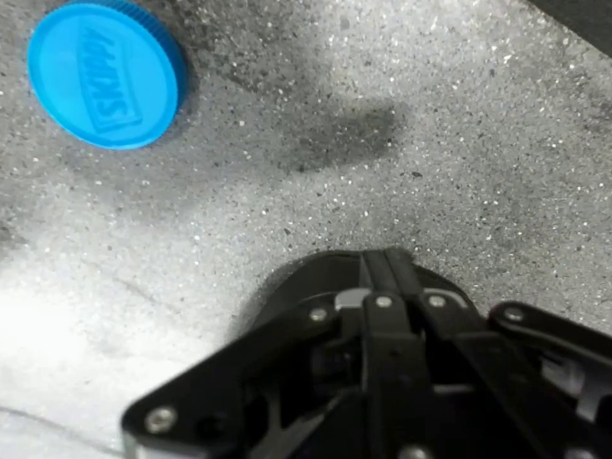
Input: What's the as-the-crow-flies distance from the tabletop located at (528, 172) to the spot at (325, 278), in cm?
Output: Approximately 13.4 cm.
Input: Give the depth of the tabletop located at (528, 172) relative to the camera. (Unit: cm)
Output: About 27.6 cm from the camera.
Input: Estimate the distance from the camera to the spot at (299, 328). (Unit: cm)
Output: I'd say 11.4 cm.
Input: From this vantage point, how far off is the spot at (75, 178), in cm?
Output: I'd say 27.6 cm.
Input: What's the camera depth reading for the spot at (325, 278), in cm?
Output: About 28.8 cm.
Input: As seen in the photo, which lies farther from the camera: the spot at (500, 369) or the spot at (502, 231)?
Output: The spot at (502, 231) is further away.
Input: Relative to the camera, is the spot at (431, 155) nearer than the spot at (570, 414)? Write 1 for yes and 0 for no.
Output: 0
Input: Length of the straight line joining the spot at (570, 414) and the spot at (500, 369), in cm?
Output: It's about 1.6 cm.
